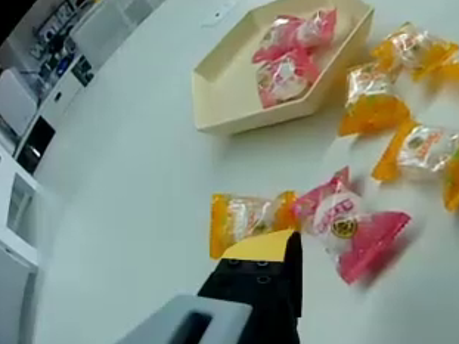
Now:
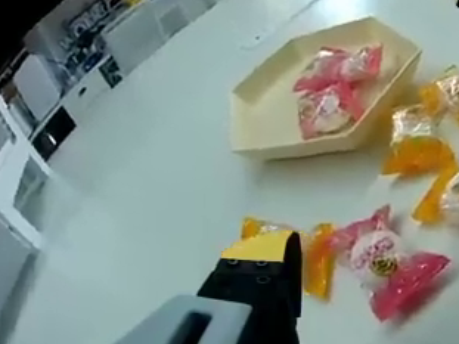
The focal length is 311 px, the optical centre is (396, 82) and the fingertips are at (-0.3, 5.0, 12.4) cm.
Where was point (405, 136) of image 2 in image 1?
[360, 96]
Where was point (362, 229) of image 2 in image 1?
[323, 193]
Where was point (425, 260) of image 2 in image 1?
[386, 219]
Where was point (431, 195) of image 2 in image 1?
[389, 153]
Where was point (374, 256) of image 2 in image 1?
[334, 218]
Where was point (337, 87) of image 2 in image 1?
[293, 54]
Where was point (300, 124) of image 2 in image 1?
[259, 95]
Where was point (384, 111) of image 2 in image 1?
[339, 73]
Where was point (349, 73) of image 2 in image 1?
[304, 38]
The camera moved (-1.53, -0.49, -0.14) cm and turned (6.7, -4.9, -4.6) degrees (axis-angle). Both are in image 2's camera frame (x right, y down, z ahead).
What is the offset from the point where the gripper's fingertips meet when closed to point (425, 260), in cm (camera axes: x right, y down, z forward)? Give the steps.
In image 1: (386, 219)
Lens distortion: too large to triangulate
Estimated depth ≈ 14.5 cm
Right of the camera ≈ 1.6 cm
Down from the camera ≈ 9.4 cm
From the fingertips = (right, down, depth) − fingertips = (1.6, 9.4, 14.5) − (-0.3, 5.0, 12.4) = (1.9, 4.4, 2.1) cm
Between the fingers? no
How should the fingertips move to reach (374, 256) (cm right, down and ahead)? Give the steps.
In image 1: (334, 218)
Lens distortion: too large to triangulate
Estimated depth ≈ 14.7 cm
Right of the camera ≈ -1.2 cm
Down from the camera ≈ 9.2 cm
From the fingertips = (right, down, depth) − fingertips = (-1.2, 9.2, 14.7) − (-0.3, 5.0, 12.4) = (-0.9, 4.2, 2.3) cm
Between the fingers? no
